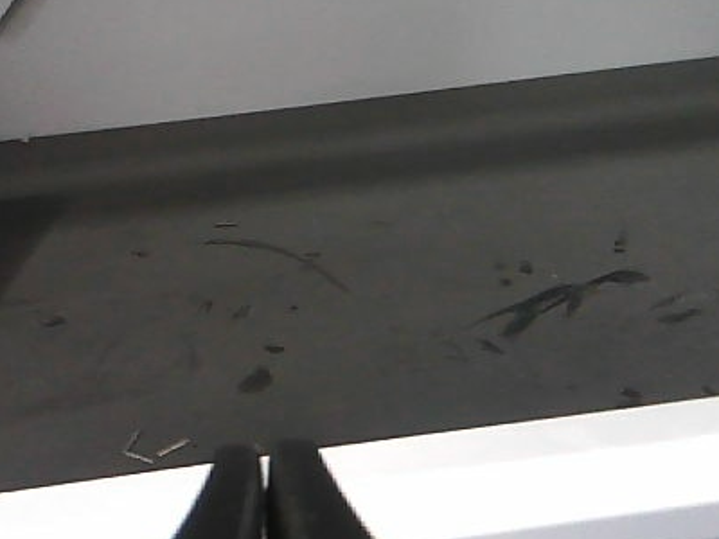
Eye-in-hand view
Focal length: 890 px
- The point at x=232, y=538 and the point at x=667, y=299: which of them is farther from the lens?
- the point at x=667, y=299
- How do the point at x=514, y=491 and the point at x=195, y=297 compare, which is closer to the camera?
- the point at x=514, y=491
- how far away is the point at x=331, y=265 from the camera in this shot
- 0.630 m
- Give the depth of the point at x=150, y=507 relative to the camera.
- 0.365 m
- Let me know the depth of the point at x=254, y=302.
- 0.579 m
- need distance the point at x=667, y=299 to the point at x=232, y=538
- 0.510 m
